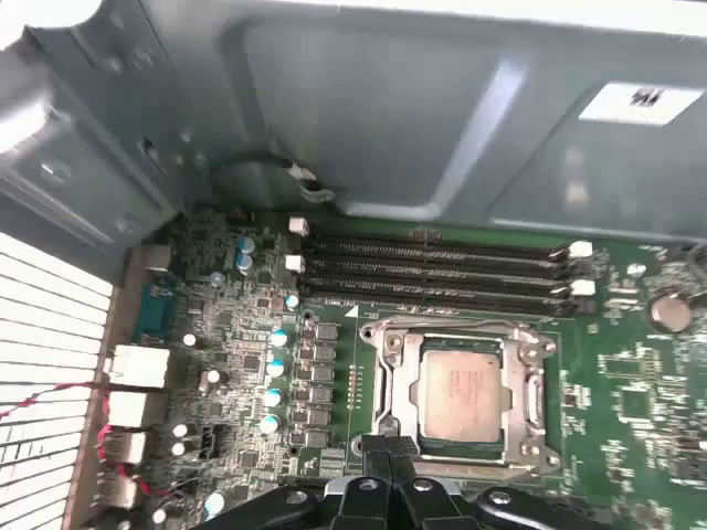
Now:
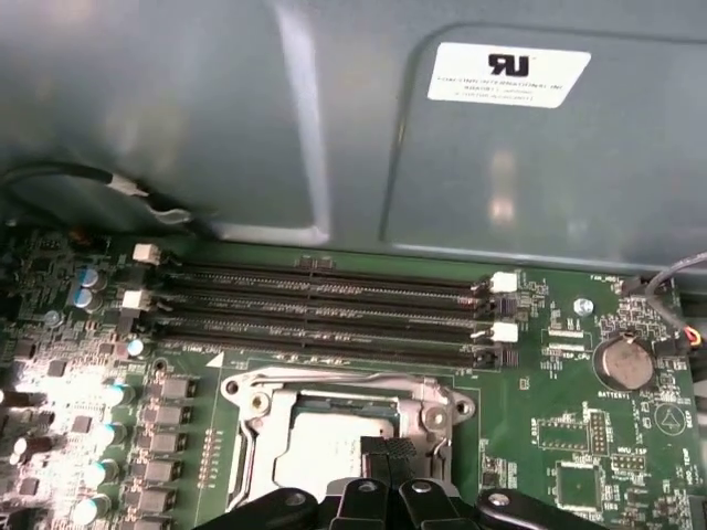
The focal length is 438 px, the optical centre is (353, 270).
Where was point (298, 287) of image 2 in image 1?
[414, 253]
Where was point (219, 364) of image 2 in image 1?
[355, 315]
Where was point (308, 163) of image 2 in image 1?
[458, 157]
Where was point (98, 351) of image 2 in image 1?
[256, 305]
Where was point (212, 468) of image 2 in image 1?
[357, 394]
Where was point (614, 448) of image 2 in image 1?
[661, 376]
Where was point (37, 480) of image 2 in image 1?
[220, 404]
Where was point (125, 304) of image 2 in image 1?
[289, 266]
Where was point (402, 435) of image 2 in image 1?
[505, 367]
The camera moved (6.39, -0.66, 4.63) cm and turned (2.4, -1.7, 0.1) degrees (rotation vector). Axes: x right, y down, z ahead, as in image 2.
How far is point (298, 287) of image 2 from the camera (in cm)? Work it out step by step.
Match in image 1: (414, 253)
Lens distortion: small
Without the rotation = (414, 253) rotated by (-2.4, 1.7, -0.1) degrees = (427, 271)
Parallax in x = 427 - 298 = 129 px
Pixels from centre = 427 - 353 = 74 px
Depth = (focal length * move right - pixels from centre * move ahead) / parallax = (438 * 6.39 - 74 * 4.63) / 129 = (2798.82 - 342.62) / 129 = 2456.2 / 129 = 19.0 cm
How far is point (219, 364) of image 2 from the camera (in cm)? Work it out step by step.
Match in image 1: (355, 315)
Lens distortion: small
Without the rotation = (355, 315) rotated by (-2.4, 1.7, -0.1) degrees = (368, 334)
Parallax in x = 368 - 219 = 149 px
Pixels from centre = 368 - 353 = 15 px
Depth = (focal length * move right - pixels from centre * move ahead) / parallax = (438 * 6.39 - 15 * 4.63) / 149 = (2798.82 - 69.45) / 149 = 2729.37 / 149 = 18.3 cm
